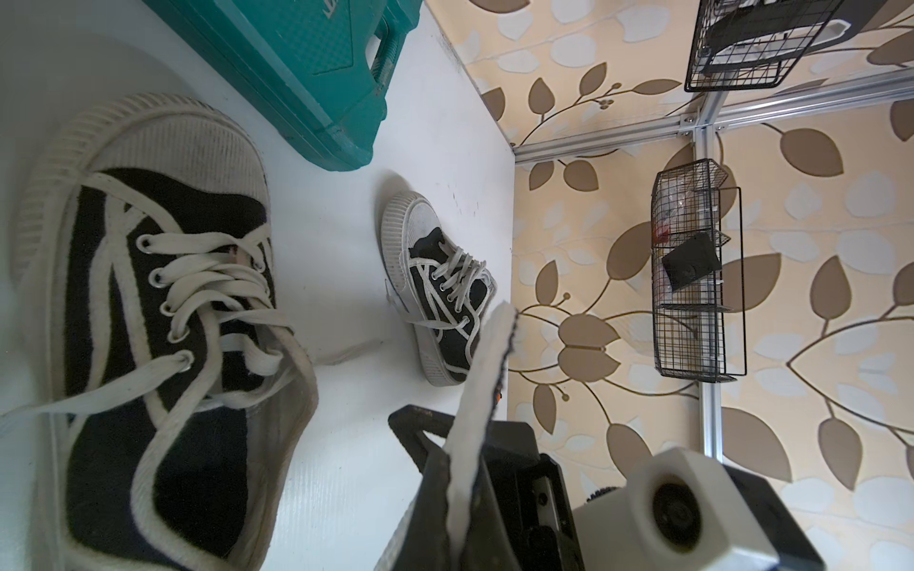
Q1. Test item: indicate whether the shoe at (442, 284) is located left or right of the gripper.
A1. left

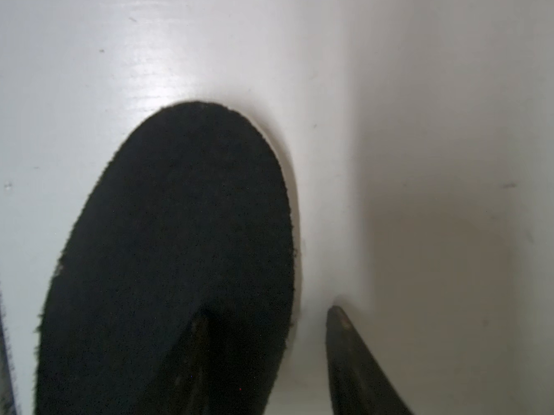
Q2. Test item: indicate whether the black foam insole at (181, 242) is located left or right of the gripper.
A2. left

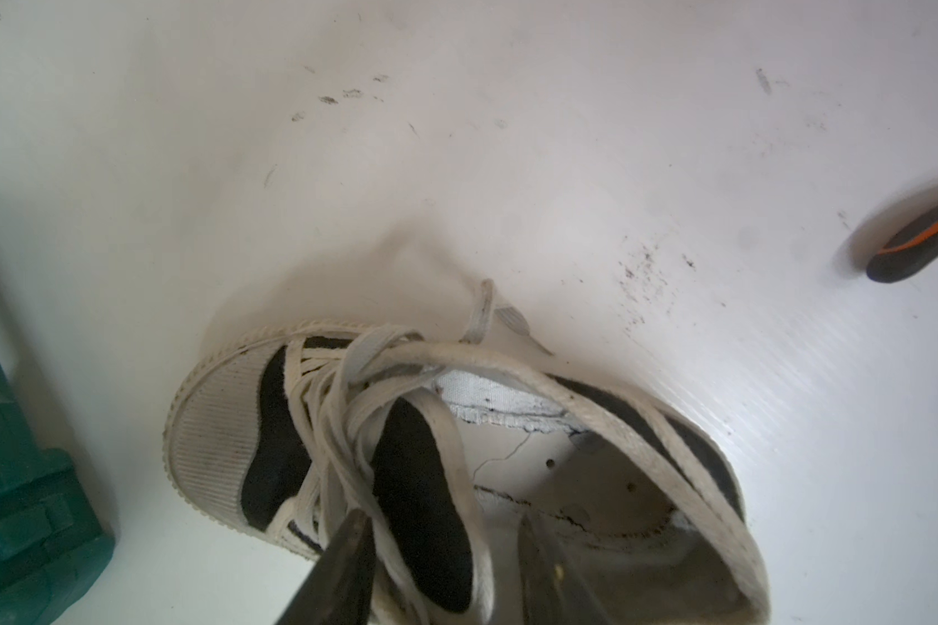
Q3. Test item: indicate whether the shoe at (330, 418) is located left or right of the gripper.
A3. left

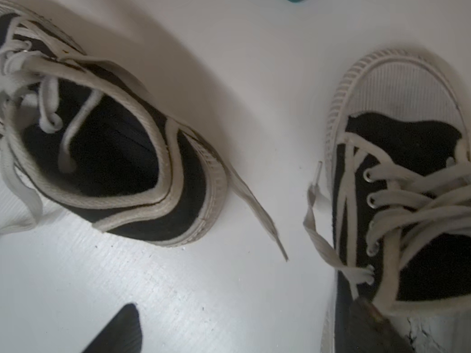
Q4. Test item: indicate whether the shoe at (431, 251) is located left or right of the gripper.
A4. right

